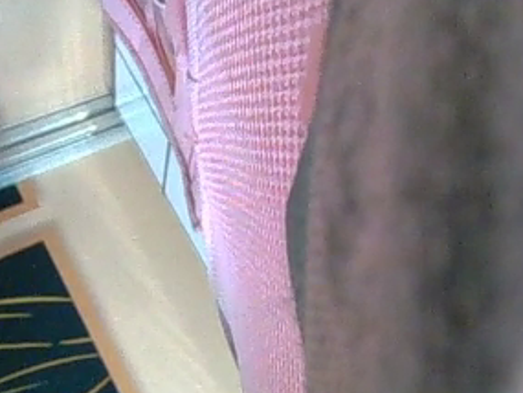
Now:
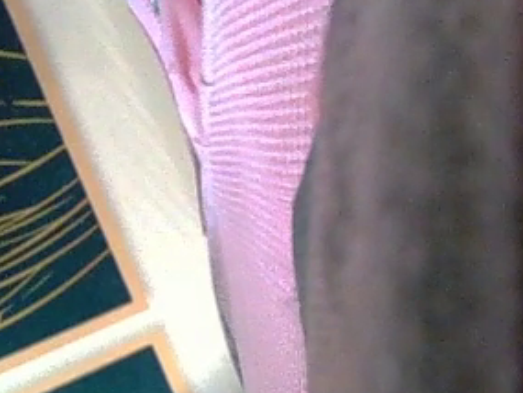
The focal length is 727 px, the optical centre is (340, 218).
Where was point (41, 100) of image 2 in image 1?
[86, 336]
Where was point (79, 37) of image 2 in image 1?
[118, 274]
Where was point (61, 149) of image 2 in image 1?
[107, 381]
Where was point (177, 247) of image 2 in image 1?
out of view
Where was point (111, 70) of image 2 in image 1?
[148, 300]
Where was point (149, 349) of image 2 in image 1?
out of view
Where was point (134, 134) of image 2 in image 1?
[175, 358]
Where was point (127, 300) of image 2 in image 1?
out of view
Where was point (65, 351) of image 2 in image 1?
out of view
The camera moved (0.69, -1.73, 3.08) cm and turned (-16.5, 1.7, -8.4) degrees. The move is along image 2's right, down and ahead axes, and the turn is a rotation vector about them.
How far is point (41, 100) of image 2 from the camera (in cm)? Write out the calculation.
In image 1: (86, 336)
Lens distortion: small
Without the rotation = (86, 336) rotated by (16.5, -1.7, 8.4) degrees = (62, 85)
Shift in x = 62 - 41 = 21 px
Pixels from centre = 62 - 340 = -278 px
Depth = (focal length · move right - pixels from centre · move ahead) / shift = (727 · 0.69 - (-278) · 3.08) / 21 = (501.63 - (-856.24)) / 21 = 1357.87 / 21 = 64.7 cm
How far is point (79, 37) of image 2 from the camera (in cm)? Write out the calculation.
In image 1: (118, 274)
Lens distortion: small
Without the rotation = (118, 274) rotated by (16.5, -1.7, 8.4) degrees = (98, 26)
Shift in x = 98 - 79 = 19 px
Pixels from centre = 98 - 340 = -242 px
Depth = (focal length · move right - pixels from centre · move ahead) / shift = (727 · 0.69 - (-242) · 3.08) / 19 = (501.63 - (-745.36)) / 19 = 1246.99 / 19 = 65.6 cm
